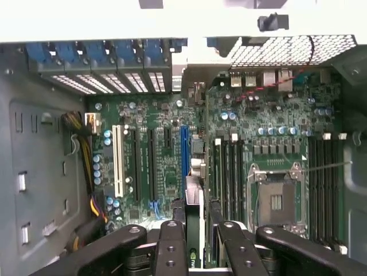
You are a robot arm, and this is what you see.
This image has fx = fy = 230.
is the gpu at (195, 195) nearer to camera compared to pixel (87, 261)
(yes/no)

no

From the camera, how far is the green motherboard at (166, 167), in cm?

I'd estimate 28.4 cm.

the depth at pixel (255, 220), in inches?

It's roughly 11.3 in from the lens.

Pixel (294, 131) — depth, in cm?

28.2 cm from the camera.

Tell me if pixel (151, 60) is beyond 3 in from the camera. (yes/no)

yes

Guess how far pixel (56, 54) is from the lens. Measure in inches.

6.6 in from the camera.

